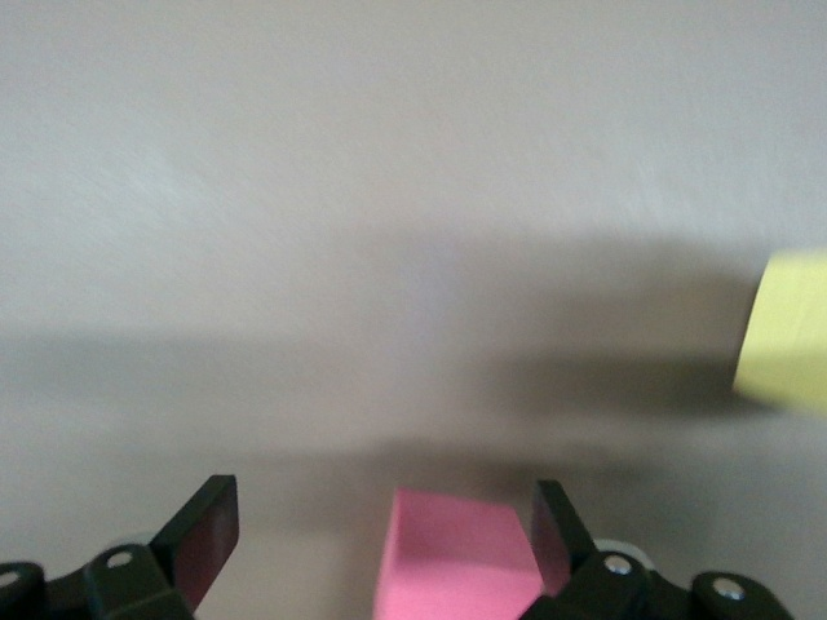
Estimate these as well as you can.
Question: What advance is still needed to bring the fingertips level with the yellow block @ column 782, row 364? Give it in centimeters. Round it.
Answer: Estimated 5 centimeters.

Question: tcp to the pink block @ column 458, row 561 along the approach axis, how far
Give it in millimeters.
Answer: 25 millimeters in the pointing direction.

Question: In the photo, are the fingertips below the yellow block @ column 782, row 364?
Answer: Yes.

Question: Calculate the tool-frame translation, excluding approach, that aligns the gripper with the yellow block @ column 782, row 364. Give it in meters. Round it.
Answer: Move 0.17 meters right and 0.04 meters up.

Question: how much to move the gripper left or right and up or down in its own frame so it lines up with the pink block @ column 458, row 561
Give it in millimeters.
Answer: Shift 26 millimeters right and 35 millimeters down.

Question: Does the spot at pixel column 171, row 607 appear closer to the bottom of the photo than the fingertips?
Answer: Yes.

